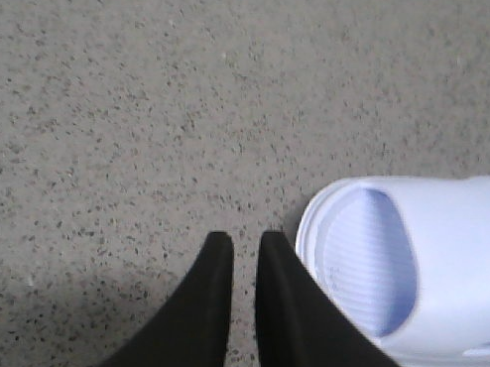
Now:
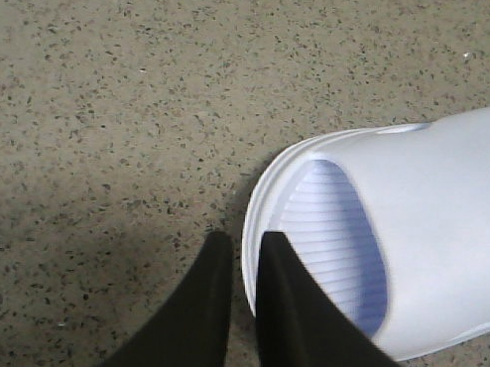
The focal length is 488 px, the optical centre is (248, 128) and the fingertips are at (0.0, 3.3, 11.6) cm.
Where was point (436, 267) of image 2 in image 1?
[459, 284]
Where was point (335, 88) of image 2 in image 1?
[390, 149]
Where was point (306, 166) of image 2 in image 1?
[357, 191]
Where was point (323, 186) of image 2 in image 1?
[370, 210]
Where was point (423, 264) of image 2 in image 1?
[447, 279]
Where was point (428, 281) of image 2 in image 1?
[449, 294]
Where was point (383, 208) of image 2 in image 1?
[420, 230]
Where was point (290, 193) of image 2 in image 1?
[340, 208]
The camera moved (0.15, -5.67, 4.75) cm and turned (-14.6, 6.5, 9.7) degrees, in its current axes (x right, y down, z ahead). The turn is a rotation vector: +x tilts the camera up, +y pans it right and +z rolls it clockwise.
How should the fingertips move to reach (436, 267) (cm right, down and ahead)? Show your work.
In image 1: (459, 284)
Lens distortion: small
Corrected for the turn = (459, 284) rotated by (14.6, -6.5, -9.7) degrees = (401, 122)
Disparity in y = 122 - 267 = -145 px
Pixels from centre = 122 - 128 = -6 px
Depth = (focal length × move down - pixels from centre × move ahead) / disparity = (488 × (-5.67) - (-6) × 4.75) / (-145) = (-2766.96 - (-28.5)) / (-145) = -2738.46 / (-145) = 18.9 cm
Right of the camera = (x - centre x) × depth / focal length = (436 - 248) × 18.9 / 488 = 7.3 cm
Down from the camera = (y - centre y) × depth / focal length = (267 - 128) × 18.9 / 488 = 5.4 cm
Offset = (right, down, depth) - fingertips = (7.3, 5.4, 18.9) - (0.0, 3.3, 11.6) = (7.3, 2.1, 7.3) cm
If I closed now, would that point be between the fingertips? no
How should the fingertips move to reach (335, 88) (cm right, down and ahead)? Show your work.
In image 1: (390, 149)
Lens distortion: small
Corrected for the turn = (390, 149) rotated by (14.6, -6.5, -9.7) degrees = (326, 5)
Disparity in y = 5 - 88 = -83 px
Pixels from centre = 5 - 128 = -123 px
Depth = (focal length × move down - pixels from centre × move ahead) / disparity = (488 × (-5.67) - (-123) × 4.75) / (-83) = (-2766.96 - (-584.25)) / (-83) = -2182.71 / (-83) = 26.3 cm
Right of the camera = (x - centre x) × depth / focal length = (335 - 248) × 26.3 / 488 = 4.7 cm
Down from the camera = (y - centre y) × depth / focal length = (88 - 128) × 26.3 / 488 = -2.2 cm
Offset = (right, down, depth) - fingertips = (4.7, -2.2, 26.3) - (0.0, 3.3, 11.6) = (4.7, -5.5, 14.7) cm
If I closed now, would that point be between the fingertips? no
